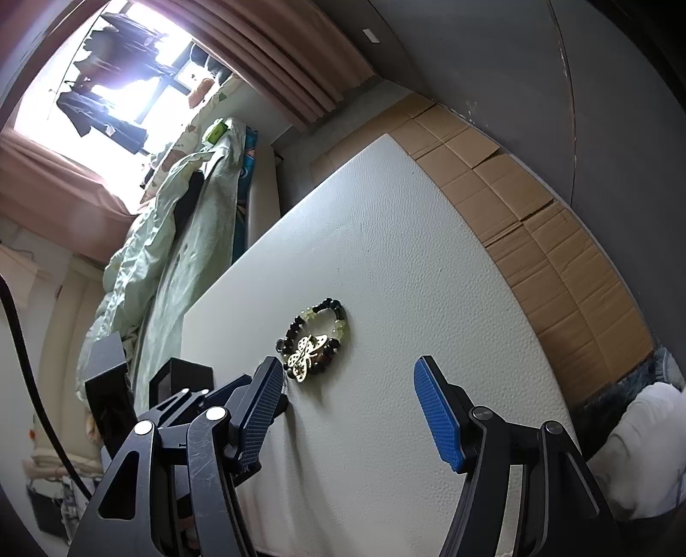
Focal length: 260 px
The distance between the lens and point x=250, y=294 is 29 cm.
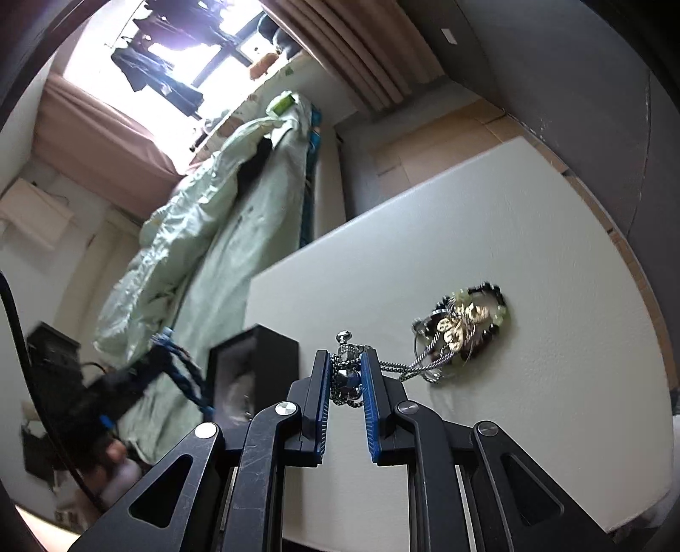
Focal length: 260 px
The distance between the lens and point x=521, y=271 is 17 cm.
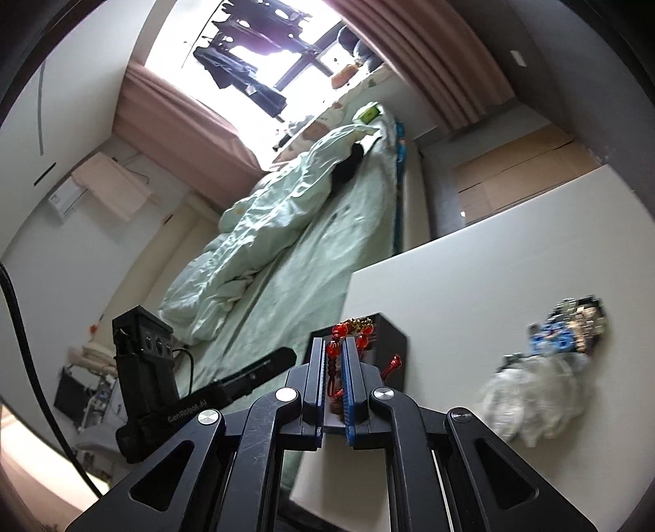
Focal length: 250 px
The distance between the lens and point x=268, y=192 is 125 cm.
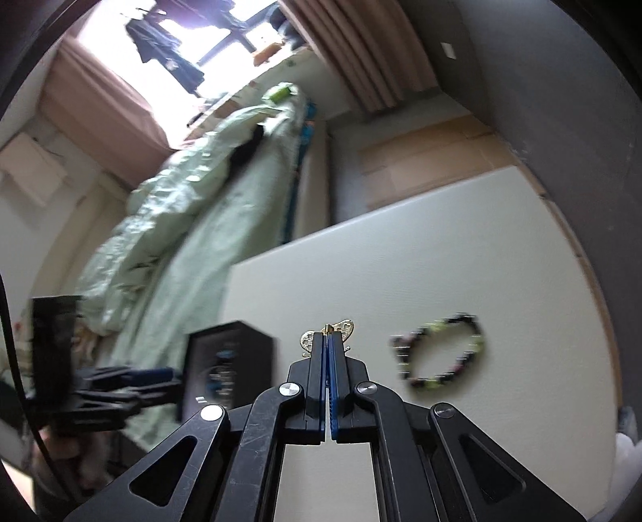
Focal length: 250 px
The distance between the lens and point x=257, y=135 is 74 cm.
